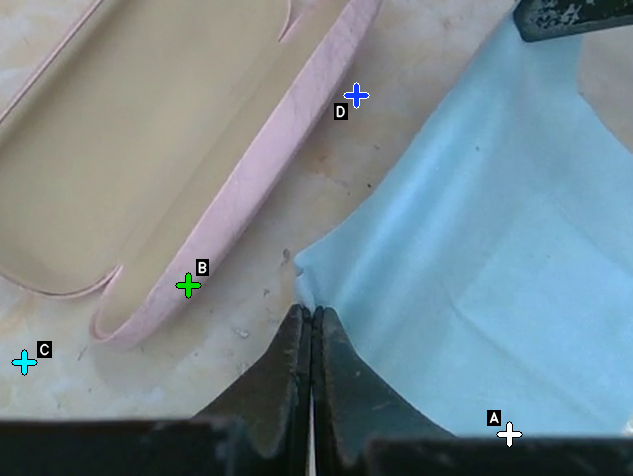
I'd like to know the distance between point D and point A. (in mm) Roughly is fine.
138 millimetres

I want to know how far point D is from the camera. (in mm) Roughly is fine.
232 millimetres

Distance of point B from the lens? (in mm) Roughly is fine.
157 millimetres

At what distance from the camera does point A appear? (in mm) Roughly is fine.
181 millimetres

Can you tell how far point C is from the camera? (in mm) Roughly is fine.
203 millimetres

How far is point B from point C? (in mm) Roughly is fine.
89 millimetres

